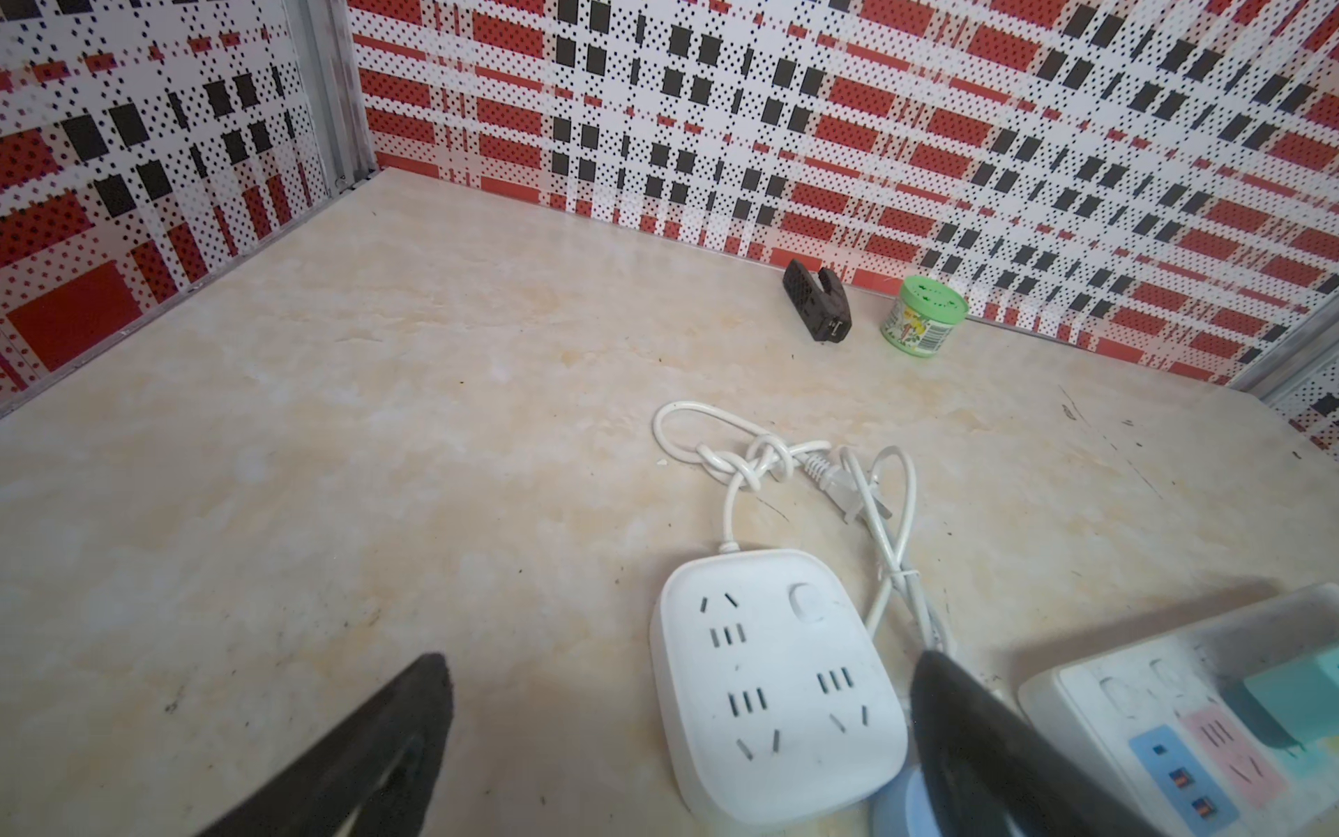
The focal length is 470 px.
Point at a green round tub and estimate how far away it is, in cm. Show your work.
Pixel: (925, 319)
Edge pixels: (908, 353), (941, 284)
Size in pixels = √((941 − 908)² + (353 − 284)²) = 76 px
Actual size ≈ 7.5 cm
Distance = focal length × actual size ÷ size in pixels = 470 × 7.5 ÷ 76 = 46.4 cm
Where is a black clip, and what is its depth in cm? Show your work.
Pixel: (814, 300)
Edge pixels: (797, 312), (842, 285)
Size in pixels = √((842 − 797)² + (312 − 285)²) = 52 px
Actual size ≈ 5.5 cm
Distance = focal length × actual size ÷ size in pixels = 470 × 5.5 ÷ 52 = 49.7 cm
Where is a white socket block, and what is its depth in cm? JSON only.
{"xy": [775, 696], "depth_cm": 19.2}
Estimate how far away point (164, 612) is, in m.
0.190
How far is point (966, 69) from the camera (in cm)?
47.9
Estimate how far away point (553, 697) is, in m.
0.201
